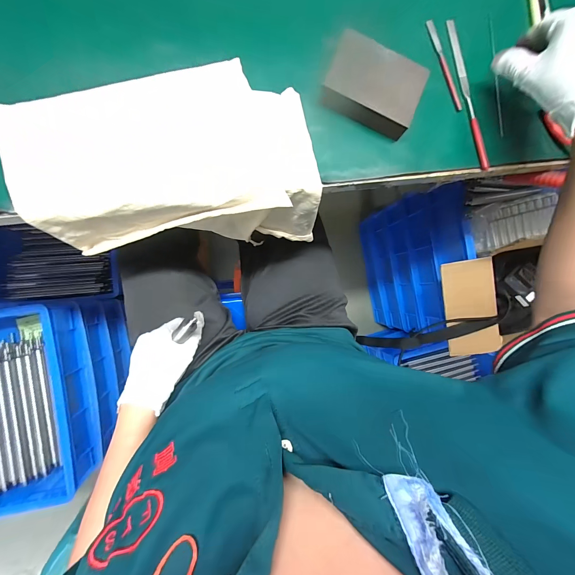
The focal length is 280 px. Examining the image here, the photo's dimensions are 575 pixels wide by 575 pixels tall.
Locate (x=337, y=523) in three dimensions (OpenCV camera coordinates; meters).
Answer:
(0.028, 0.131, 0.153)

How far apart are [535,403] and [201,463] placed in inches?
9.39

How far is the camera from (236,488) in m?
0.174

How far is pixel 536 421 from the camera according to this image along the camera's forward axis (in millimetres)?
188

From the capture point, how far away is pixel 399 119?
0.282 m

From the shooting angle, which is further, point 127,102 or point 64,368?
point 64,368

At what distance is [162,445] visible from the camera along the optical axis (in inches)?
7.96

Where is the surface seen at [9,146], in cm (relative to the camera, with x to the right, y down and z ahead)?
(-24.6, -12.5, 24.5)

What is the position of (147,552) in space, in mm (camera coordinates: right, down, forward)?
(-78, 148, 155)

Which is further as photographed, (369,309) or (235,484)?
(369,309)

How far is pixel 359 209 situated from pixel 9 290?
118.6 centimetres

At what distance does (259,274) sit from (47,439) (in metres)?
0.590

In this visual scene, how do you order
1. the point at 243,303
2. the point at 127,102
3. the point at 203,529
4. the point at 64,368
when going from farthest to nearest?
the point at 64,368 > the point at 243,303 > the point at 127,102 > the point at 203,529

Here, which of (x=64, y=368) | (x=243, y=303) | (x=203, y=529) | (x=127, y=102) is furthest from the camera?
(x=64, y=368)

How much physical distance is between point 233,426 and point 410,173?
0.996 ft

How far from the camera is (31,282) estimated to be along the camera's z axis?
2.923ft

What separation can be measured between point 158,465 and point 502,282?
0.627 m

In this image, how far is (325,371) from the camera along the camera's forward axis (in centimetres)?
22.1

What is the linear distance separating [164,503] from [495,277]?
62.0 cm

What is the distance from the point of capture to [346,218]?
1.081 metres

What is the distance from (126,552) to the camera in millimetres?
155

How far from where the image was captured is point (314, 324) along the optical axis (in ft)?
1.473

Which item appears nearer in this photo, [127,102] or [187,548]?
[187,548]
